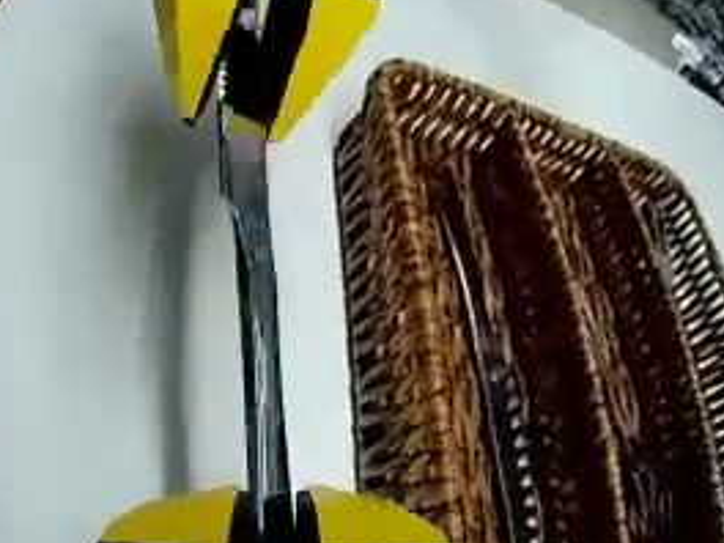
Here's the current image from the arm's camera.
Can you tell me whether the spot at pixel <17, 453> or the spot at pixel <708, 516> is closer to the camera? the spot at pixel <17, 453>
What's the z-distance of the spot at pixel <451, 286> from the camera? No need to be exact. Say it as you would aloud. two hundred seventy-three millimetres
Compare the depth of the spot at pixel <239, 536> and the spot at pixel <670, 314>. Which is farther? the spot at pixel <670, 314>
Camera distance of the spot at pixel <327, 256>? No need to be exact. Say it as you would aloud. two hundred fifty-five millimetres
